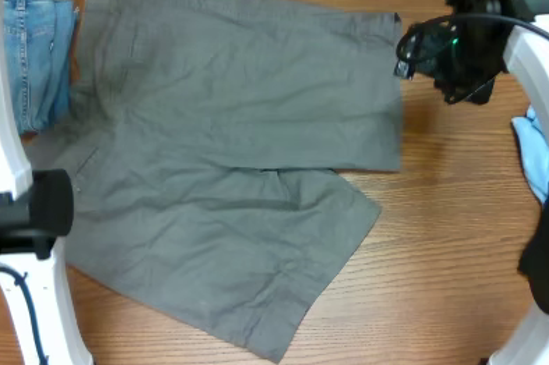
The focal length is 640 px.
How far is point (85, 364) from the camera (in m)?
0.69
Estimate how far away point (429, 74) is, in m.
0.74
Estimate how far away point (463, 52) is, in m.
0.70
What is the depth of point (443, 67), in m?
0.74
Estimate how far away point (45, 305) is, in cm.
61.0
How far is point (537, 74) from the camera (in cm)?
54.8
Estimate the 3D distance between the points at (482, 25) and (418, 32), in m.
0.17
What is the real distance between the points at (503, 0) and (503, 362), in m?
0.37
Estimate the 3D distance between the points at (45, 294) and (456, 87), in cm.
51.0
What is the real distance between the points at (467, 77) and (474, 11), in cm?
12.6
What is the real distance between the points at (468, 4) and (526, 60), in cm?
15.1
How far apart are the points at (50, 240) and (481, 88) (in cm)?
51.2
